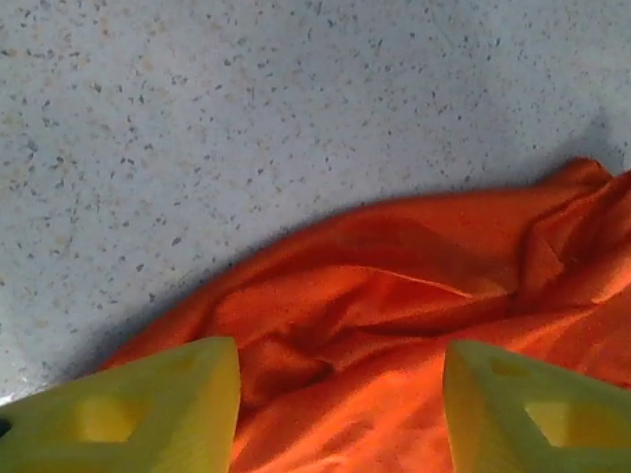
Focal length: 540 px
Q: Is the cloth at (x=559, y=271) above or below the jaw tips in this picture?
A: In the picture, the cloth at (x=559, y=271) is above the jaw tips.
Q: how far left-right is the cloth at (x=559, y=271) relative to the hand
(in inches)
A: My estimate is 5.6 in right.
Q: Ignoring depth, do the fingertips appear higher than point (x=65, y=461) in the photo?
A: Yes.
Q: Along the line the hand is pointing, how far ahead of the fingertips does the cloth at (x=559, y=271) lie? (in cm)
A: 21.7 cm or so.
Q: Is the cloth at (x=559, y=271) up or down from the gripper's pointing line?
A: Go down.
